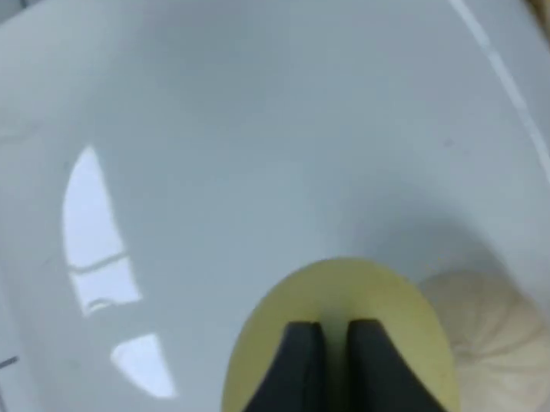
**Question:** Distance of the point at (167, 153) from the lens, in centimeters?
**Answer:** 30.4 centimeters

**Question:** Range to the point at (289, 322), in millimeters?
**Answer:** 118 millimeters

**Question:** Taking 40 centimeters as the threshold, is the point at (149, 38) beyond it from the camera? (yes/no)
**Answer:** no

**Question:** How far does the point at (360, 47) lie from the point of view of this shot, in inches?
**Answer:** 11.0 inches

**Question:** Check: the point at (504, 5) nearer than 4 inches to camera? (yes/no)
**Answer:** no

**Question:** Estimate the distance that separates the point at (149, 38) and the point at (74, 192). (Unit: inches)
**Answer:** 3.0 inches

